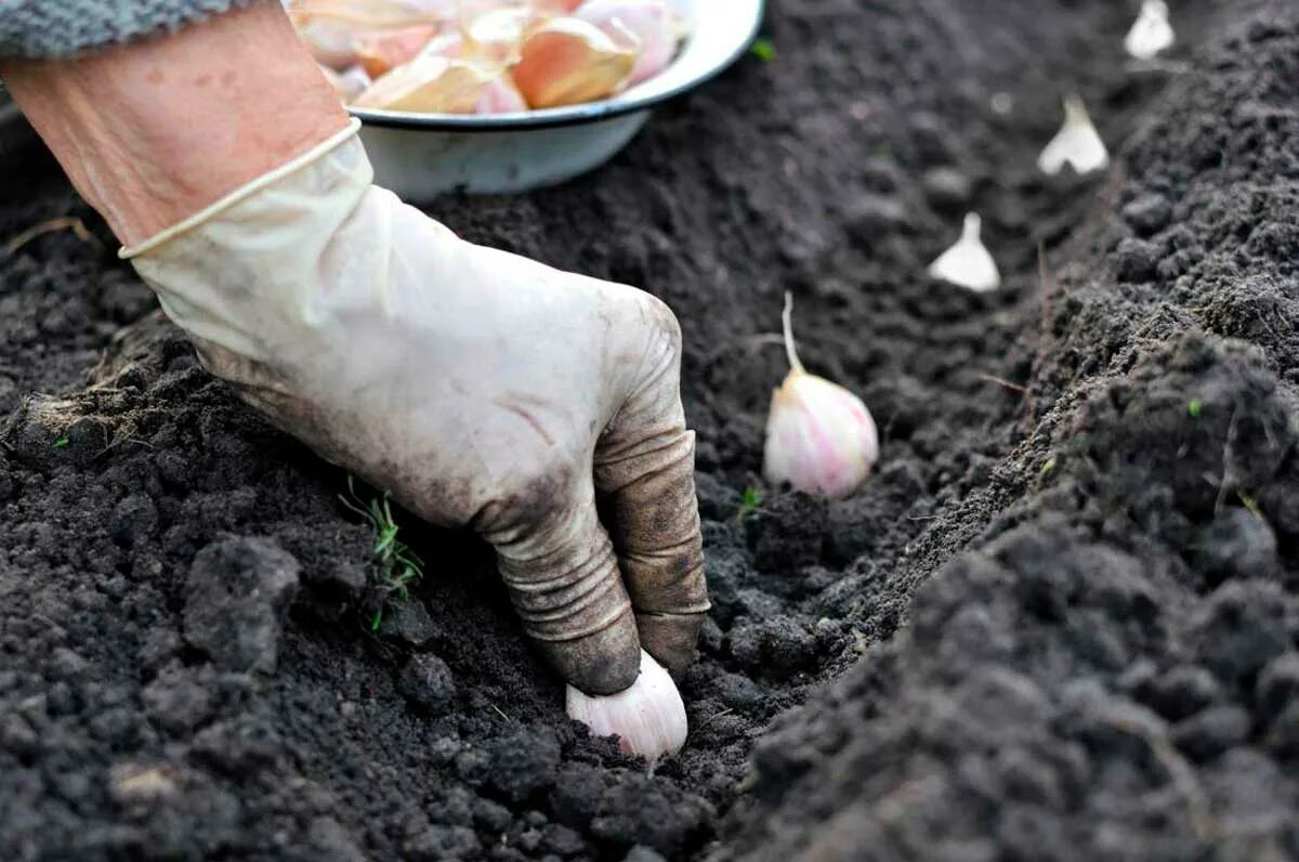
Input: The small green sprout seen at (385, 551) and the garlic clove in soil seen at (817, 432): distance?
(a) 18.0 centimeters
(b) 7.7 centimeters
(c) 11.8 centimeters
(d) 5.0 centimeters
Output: (a) 18.0 centimeters
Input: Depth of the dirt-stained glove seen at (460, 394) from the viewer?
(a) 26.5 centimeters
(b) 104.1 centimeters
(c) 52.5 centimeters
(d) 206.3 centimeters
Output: (c) 52.5 centimeters
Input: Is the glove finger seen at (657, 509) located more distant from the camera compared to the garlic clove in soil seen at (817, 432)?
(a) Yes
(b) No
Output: (b) No
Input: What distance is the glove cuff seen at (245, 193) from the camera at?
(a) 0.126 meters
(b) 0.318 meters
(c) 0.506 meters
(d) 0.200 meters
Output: (c) 0.506 meters
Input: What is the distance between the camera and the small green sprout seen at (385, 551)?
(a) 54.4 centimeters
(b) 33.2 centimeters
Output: (a) 54.4 centimeters
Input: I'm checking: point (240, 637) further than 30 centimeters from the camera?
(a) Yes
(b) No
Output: (a) Yes
